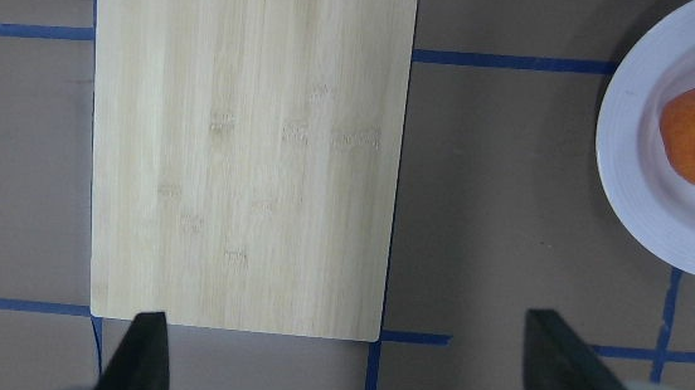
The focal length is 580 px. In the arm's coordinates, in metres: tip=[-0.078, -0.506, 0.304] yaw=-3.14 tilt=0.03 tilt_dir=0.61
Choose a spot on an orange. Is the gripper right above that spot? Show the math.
Orange: at (676, 126)
Where the gripper would land: (323, 139)
Gap right in the image: about 0.258 m
Gap up in the image: about 0.011 m
Image right, in the arm's axes = (cos(yaw), sin(yaw)) = (cos(-3.14), sin(-3.14)) = (-1.000, -0.002)
Image up, in the arm's axes = (-sin(yaw), cos(yaw)) = (0.002, -1.000)
Move = gap right * image right + gap up * image up = 0.258 * (-1.000, -0.002) + 0.011 * (0.002, -1.000) = (-0.258, -0.012) m
Target = tip + move = (-0.078, -0.506) + (-0.258, -0.012) = (-0.336, -0.518) m
Length of the move = sqrt((-0.258)^2 + (-0.012)^2) = 0.258 m
Lined up (within 0.02 m)? 0.258 >= 0.02, so no
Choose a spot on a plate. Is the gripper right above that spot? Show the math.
Plate: at (649, 195)
Where the gripper would land: (323, 139)
Gap right in the image: about 0.252 m
Gap up in the image: about -0.046 m
Image right, in the arm's axes = (cos(yaw), sin(yaw)) = (cos(-3.14), sin(-3.14)) = (-1.000, -0.002)
Image up, in the arm's axes = (-sin(yaw), cos(yaw)) = (0.002, -1.000)
Move = gap right * image right + gap up * image up = 0.252 * (-1.000, -0.002) + (-0.046) * (0.002, -1.000) = (-0.252, 0.045) m
Target = tip + move = (-0.078, -0.506) + (-0.252, 0.045) = (-0.330, -0.461) m
Length of the move = sqrt((-0.252)^2 + 0.045^2) = 0.256 m
Lined up (within 0.02 m)? 0.256 >= 0.02, so no
